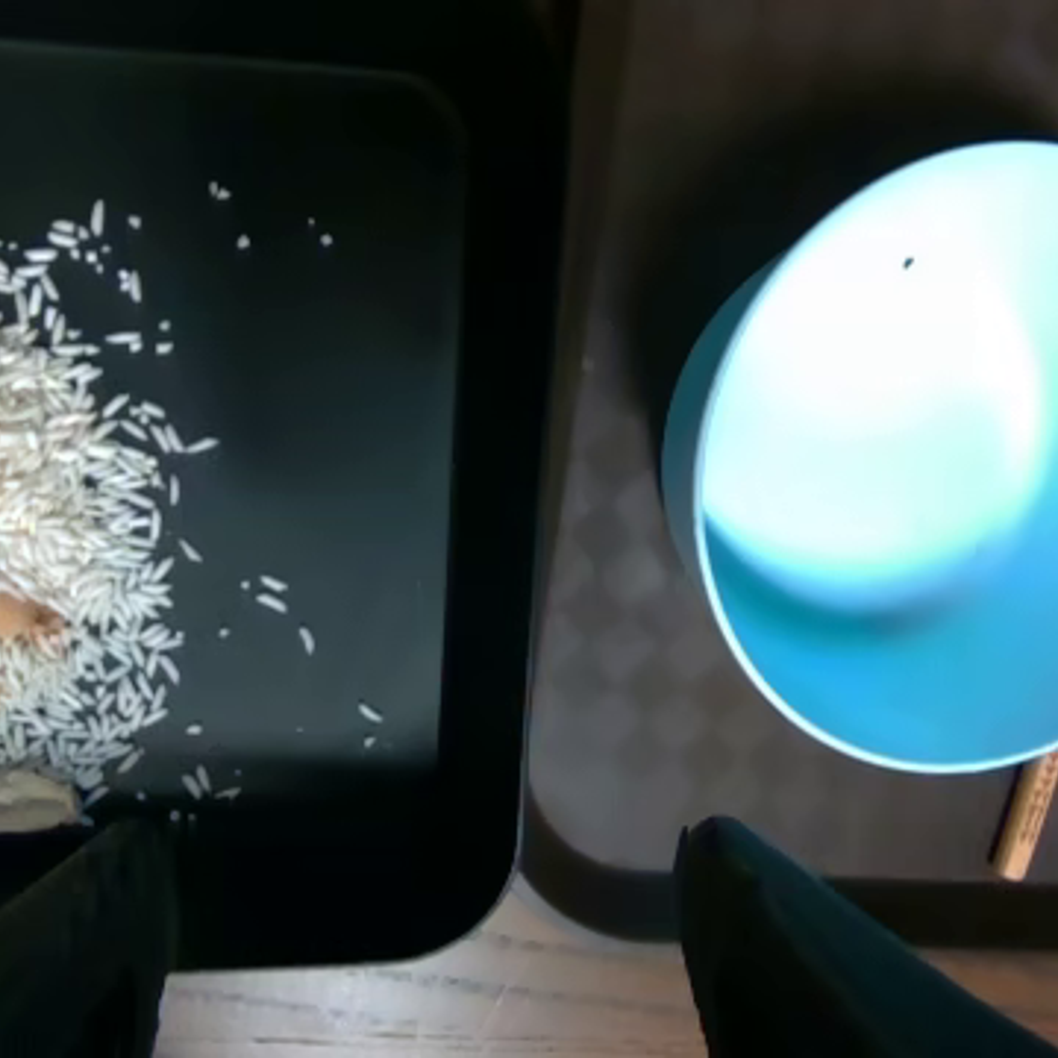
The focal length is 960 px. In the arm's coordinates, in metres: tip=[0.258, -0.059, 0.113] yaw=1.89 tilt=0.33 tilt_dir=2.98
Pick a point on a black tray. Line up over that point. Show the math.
Black tray: pixel (351, 295)
Spot straight below the gripper: (328, 595)
Error right in the picture ≈ 0.005 m
Error up in the picture ≈ 0.066 m
Picture right, in the arm's axes = (cos(yaw), sin(yaw)) = (cos(1.89), sin(1.89)) = (-0.314, 0.949)
Picture up, in the arm's axes = (-sin(yaw), cos(yaw)) = (-0.949, -0.314)
Move = error right × picture right + error up × picture up = 0.005 × (-0.314, 0.949) + 0.066 × (-0.949, -0.314) = (-0.064, -0.016) m
Goal = tip + move = (0.258, -0.059) + (-0.064, -0.016) = (0.194, -0.075) m
Length of the move = √((-0.064)² + (-0.016)²) = 0.066 m
Lined up already (within 0.02 m)? 0.066 ≥ 0.02, so no
